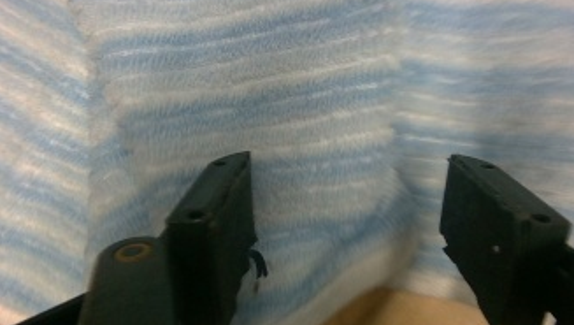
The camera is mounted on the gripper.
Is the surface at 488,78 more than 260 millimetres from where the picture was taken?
No.
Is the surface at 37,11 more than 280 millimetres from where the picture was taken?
No.
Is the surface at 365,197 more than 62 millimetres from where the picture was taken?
Yes.
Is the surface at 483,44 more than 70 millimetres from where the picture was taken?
Yes.
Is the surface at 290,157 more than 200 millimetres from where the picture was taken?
No.
